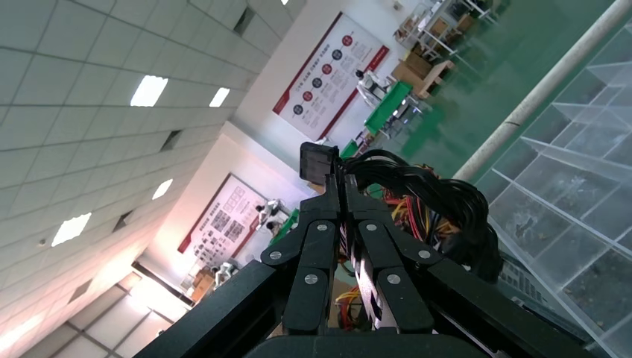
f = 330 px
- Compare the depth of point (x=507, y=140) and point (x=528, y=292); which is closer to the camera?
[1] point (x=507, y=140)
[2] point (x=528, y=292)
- 2
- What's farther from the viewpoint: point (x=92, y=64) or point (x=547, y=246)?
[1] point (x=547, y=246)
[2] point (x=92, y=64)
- 2
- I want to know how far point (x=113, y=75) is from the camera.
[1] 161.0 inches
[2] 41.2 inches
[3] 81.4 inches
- 1
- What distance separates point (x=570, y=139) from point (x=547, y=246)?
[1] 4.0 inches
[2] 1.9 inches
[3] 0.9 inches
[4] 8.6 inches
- 4
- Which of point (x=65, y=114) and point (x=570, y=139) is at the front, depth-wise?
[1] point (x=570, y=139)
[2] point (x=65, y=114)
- 1
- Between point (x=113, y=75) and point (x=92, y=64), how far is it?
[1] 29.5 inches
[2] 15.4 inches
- 2
